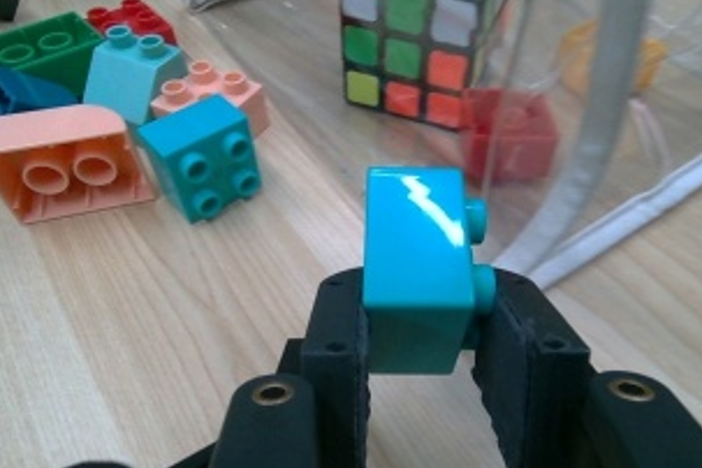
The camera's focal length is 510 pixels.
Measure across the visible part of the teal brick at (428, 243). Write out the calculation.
Actual size ≈ 3.8 cm
Edge pixels: (428, 167), (428, 374)
Size in the image = 374 − 167 = 207 px
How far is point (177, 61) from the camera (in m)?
0.200
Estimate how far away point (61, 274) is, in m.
0.167
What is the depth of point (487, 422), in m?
0.141
